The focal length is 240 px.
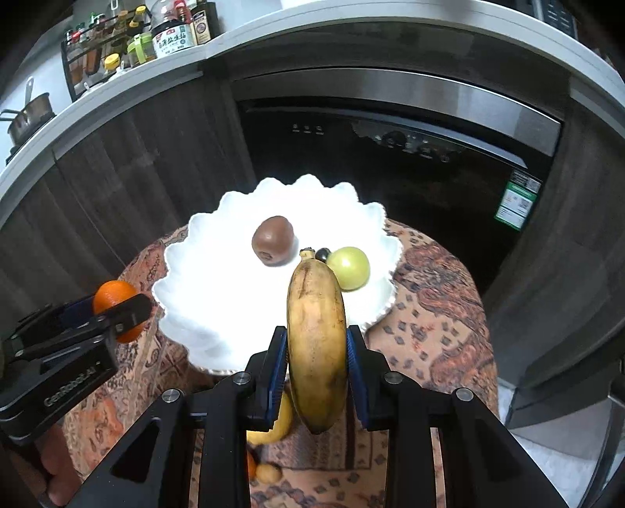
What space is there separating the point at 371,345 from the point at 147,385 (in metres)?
0.282

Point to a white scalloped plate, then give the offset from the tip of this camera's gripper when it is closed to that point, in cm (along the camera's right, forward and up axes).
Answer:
(211, 296), offset (-13.7, 16.4, 0.0)

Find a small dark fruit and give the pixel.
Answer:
(323, 254)

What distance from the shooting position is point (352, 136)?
346 millimetres

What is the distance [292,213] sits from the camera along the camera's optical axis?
1.143 feet

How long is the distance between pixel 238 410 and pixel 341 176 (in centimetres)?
42.8

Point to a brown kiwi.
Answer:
[273,241]

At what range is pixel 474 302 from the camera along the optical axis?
24.8 centimetres

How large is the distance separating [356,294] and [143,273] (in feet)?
1.196

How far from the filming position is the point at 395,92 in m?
0.246

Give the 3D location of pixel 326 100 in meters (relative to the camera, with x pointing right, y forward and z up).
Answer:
(0.018, 0.322, 0.273)

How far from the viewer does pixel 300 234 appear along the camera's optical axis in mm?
338

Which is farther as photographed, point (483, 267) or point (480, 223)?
point (483, 267)

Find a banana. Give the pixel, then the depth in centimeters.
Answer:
(316, 340), 10.3 centimeters

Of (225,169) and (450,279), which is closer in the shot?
(450,279)

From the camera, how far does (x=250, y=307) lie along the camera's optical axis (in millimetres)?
283

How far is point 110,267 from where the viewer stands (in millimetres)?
397

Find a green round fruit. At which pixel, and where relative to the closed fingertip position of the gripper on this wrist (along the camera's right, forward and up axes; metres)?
(349, 268), offset (0.034, 0.119, 0.037)

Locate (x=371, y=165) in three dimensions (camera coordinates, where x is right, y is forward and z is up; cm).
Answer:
(9.3, 36.5, 17.1)

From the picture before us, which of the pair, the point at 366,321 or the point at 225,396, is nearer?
the point at 225,396

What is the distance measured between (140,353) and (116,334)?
0.216 metres

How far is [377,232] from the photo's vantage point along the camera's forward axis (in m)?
0.270

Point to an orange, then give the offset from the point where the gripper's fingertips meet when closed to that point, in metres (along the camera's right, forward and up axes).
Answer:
(114, 297), offset (-0.140, -0.007, 0.016)
